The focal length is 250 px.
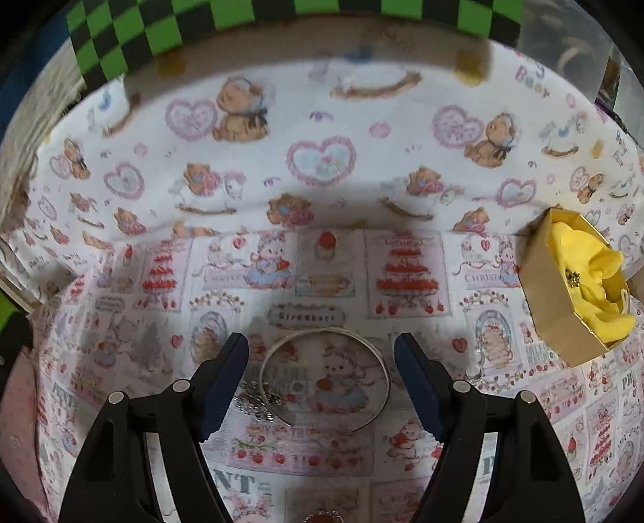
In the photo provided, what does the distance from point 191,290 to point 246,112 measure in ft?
0.38

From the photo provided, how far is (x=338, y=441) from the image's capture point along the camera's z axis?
101 millimetres

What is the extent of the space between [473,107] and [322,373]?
0.515ft

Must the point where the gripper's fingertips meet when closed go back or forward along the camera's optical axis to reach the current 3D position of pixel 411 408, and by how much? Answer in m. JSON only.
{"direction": "back", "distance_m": 0.021}

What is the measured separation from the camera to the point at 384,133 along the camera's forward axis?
105 mm

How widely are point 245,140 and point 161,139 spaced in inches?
1.94

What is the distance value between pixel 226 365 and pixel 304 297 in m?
0.07

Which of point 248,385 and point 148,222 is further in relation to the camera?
point 148,222

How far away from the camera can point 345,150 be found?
4.53 inches

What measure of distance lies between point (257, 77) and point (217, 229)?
0.11 meters

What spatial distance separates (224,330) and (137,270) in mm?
109

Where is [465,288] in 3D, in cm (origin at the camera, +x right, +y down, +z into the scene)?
(9.3, 1.1, 14.2)

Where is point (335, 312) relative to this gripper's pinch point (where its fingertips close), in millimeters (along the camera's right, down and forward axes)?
(6, -13, 10)

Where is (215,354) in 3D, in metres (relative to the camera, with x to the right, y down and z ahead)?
(-0.062, 0.048, 0.127)

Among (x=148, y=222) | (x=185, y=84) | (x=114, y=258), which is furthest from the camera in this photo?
(x=114, y=258)

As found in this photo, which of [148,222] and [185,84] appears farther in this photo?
[148,222]

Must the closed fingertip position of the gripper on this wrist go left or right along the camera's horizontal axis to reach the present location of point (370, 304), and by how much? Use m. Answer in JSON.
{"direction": "right", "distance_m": 0.027}

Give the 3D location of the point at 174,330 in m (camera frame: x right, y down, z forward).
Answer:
(-0.096, 0.039, 0.137)

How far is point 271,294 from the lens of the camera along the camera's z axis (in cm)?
14.5

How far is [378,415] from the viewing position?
10.8 cm

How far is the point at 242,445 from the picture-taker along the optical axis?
9.8 cm

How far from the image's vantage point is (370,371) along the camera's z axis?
0.398 feet

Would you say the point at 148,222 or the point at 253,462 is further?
the point at 148,222

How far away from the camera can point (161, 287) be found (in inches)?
6.07

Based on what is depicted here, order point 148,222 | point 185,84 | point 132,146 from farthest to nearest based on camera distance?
1. point 148,222
2. point 132,146
3. point 185,84

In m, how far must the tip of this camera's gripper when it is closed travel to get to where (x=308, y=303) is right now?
0.02

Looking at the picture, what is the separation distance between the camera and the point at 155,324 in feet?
0.46
